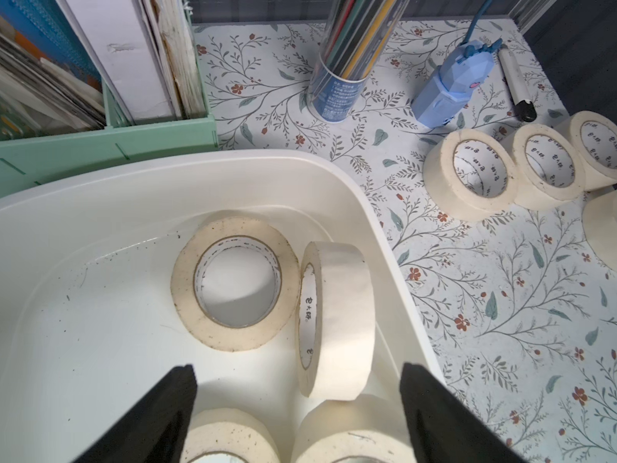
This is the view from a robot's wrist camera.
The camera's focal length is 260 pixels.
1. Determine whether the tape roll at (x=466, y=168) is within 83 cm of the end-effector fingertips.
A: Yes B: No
A
